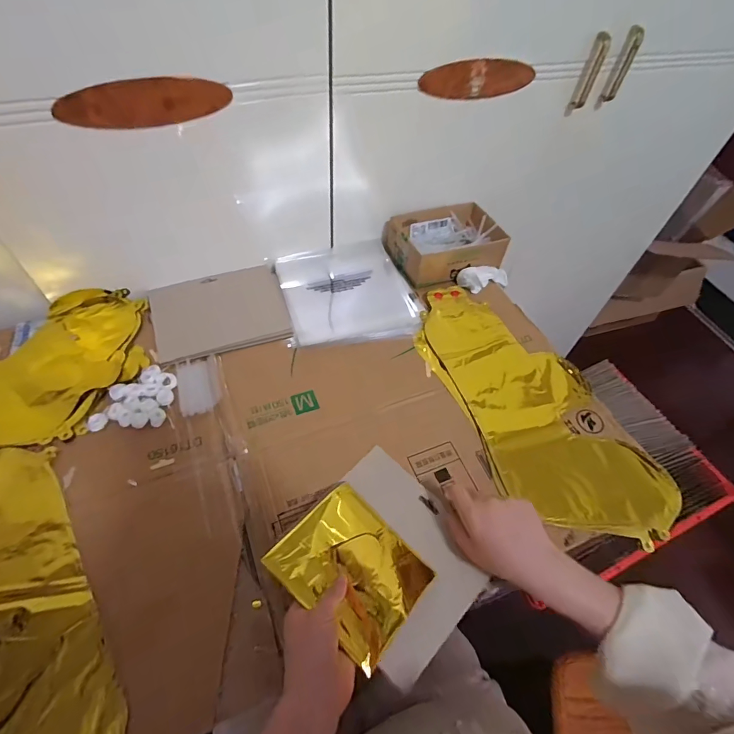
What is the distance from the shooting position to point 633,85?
948mm

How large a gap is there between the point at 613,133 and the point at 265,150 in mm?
971

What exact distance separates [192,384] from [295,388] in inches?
5.58

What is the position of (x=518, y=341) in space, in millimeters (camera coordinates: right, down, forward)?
(244, -41, 646)

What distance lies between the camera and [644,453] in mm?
551

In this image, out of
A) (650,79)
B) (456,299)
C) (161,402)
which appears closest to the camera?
(161,402)

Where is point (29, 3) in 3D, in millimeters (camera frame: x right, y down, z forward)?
(-396, -427, 467)

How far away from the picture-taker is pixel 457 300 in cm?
68.7

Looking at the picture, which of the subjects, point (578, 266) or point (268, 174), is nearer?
point (268, 174)

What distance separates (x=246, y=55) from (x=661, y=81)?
36.85 inches

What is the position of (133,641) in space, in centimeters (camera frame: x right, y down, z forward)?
(-22.3, 26.3, 38.3)

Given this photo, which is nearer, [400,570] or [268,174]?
[400,570]

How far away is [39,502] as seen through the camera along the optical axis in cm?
44.3

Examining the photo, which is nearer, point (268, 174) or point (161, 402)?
point (161, 402)

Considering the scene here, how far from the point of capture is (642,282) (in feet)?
4.297

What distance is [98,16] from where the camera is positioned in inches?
20.09

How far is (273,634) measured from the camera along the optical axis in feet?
1.319

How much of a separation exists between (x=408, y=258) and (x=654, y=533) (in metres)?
0.517

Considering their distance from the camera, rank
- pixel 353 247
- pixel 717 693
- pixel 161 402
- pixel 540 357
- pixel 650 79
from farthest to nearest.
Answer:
pixel 650 79 > pixel 353 247 > pixel 540 357 > pixel 161 402 > pixel 717 693

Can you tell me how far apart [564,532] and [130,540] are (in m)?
0.493

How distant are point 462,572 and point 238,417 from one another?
331 mm

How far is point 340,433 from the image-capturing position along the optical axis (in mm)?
536

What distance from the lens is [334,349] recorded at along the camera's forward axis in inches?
23.84
